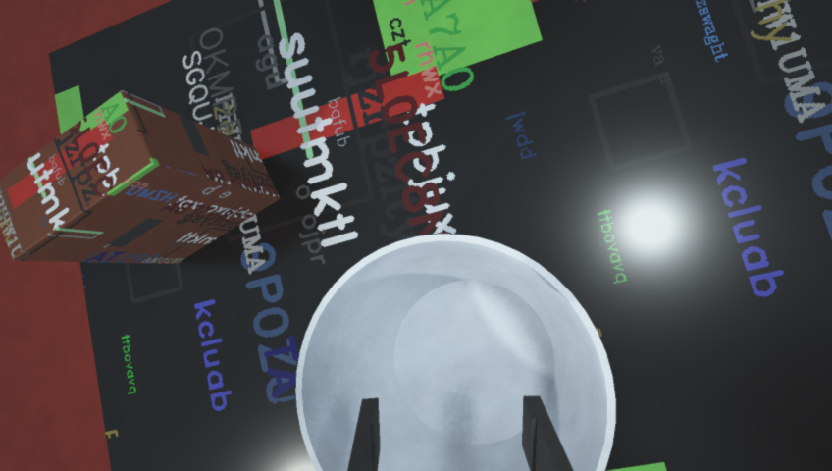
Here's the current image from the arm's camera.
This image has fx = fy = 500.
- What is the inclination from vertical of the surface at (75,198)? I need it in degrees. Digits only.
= 90
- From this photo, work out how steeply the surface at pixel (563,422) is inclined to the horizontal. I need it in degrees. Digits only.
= 74
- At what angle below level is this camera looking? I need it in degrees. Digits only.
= 75
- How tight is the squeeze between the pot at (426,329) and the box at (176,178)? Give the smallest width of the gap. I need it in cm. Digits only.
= 9.9
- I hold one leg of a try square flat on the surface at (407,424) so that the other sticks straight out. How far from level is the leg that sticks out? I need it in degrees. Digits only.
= 20
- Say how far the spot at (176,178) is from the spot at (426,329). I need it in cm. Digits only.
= 16.9
